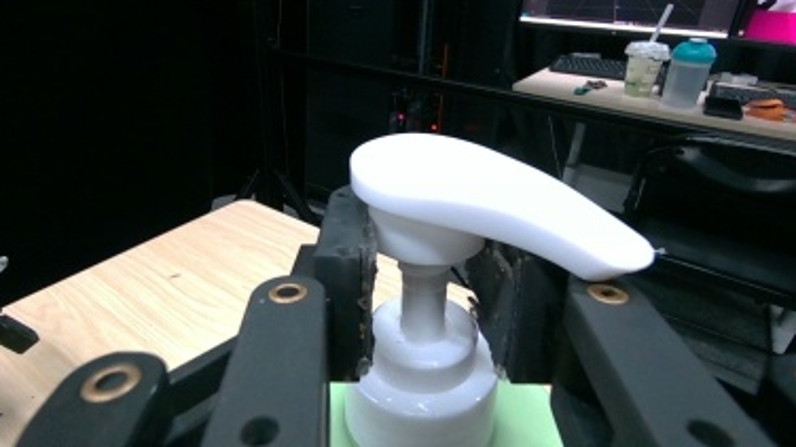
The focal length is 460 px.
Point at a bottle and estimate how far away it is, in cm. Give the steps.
Position in the image: (693, 58)
Edge pixels: (681, 107), (697, 38)
Size in pixels = √((697 − 681)² + (107 − 38)²) = 71 px
Physical size ≈ 15.8 cm
Distance from the camera = focal length × physical size / size in pixels = 460 × 15.8 / 71 = 102.4 cm
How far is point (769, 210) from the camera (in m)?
1.18
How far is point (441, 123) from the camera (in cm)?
232.9
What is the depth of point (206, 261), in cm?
67.5
